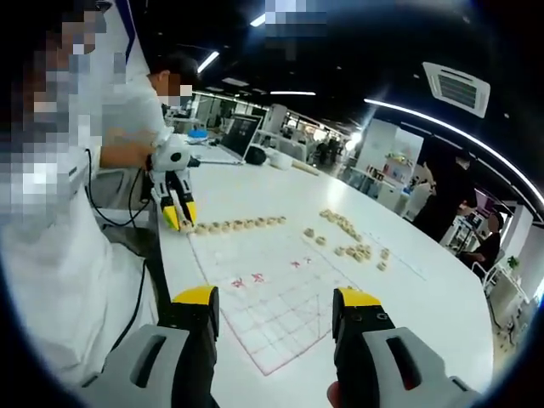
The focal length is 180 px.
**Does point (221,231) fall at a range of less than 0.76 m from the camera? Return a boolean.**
true

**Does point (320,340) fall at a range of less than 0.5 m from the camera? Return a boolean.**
true

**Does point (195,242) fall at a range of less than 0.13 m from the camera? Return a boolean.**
false

